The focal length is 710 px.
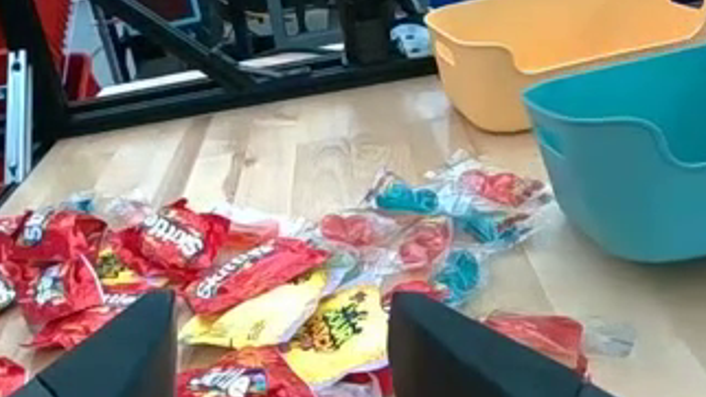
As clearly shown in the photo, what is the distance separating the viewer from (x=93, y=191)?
604mm

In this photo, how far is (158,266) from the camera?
0.45 m

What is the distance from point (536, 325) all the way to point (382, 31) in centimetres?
44.4

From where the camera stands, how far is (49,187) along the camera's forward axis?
0.63 meters

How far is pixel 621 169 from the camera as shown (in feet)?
1.17

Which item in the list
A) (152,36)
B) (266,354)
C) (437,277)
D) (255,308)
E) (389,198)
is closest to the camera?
(266,354)

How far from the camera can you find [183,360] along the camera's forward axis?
37.0 cm

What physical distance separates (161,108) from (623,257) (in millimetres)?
514

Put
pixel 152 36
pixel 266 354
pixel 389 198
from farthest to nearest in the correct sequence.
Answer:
pixel 152 36, pixel 389 198, pixel 266 354

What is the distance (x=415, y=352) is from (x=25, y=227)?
0.48 metres

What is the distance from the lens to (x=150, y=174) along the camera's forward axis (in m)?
0.62

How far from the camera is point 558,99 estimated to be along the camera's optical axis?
45.0 cm

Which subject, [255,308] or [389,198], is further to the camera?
[389,198]

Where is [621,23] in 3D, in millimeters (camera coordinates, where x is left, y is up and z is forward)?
(-232, 156, 682)

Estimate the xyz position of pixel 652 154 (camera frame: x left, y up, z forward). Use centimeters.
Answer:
(-12.8, 1.9, 34.0)

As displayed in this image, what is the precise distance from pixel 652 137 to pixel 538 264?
0.11 m

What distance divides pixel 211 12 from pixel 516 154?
228.9 centimetres

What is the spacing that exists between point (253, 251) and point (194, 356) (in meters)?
0.09

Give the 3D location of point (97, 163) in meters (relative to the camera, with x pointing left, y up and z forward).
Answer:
(0.254, 0.035, 0.673)

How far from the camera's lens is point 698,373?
1.101ft

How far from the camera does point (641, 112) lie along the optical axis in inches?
18.42

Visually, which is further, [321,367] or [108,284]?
[108,284]

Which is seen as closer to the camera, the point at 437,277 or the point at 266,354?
the point at 266,354
